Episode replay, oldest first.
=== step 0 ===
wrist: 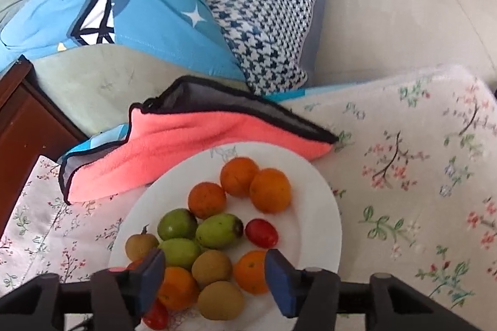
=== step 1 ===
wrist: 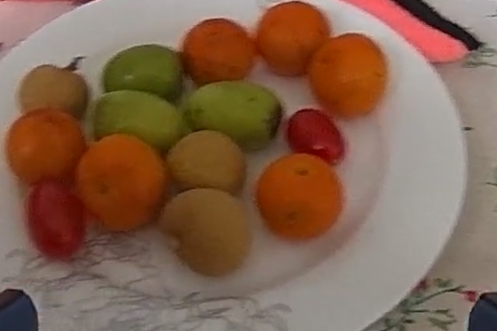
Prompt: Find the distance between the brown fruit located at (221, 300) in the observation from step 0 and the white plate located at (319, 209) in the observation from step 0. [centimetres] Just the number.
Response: 9.2

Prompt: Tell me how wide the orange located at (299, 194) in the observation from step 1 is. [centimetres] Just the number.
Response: 3.0

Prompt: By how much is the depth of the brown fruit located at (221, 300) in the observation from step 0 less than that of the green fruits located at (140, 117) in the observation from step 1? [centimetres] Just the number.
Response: 4.8

